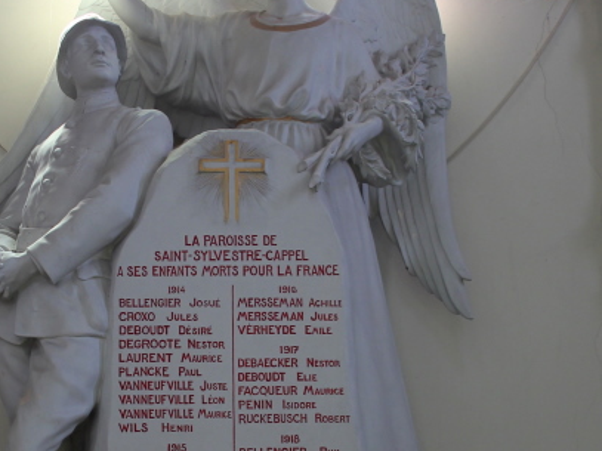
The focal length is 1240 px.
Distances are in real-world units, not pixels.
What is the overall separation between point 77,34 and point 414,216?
1487 mm

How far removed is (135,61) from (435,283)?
4.67 feet

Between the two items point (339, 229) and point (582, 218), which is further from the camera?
point (582, 218)

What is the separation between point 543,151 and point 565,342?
2.63ft

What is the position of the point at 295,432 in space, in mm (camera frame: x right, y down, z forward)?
(-18, 627, 3724)

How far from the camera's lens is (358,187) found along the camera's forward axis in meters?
4.50

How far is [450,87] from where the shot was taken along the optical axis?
17.2ft

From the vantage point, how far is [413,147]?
4319 millimetres

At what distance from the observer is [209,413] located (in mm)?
3721

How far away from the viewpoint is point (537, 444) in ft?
16.0

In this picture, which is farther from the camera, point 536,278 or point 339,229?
point 536,278

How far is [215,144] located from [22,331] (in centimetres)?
85

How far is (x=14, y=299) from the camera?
388 cm

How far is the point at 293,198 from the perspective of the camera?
394 cm

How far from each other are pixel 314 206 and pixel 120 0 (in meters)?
1.23

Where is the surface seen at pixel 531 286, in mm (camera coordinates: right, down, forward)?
(927, 246, 5029)

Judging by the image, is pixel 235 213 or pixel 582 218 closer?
pixel 235 213

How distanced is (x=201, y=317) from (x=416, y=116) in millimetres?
1096

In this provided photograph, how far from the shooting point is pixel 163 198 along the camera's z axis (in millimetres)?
3910

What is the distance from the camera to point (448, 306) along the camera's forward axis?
4812 mm

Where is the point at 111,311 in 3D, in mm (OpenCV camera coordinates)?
(-588, 266, 3813)
